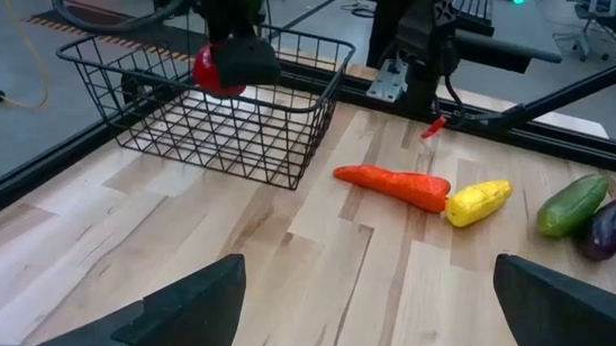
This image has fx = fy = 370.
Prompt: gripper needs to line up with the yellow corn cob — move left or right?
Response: Right

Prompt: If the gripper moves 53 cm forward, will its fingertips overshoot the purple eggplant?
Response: Yes

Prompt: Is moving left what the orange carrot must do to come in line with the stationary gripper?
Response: Yes

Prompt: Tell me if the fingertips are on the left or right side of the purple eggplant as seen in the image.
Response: Left

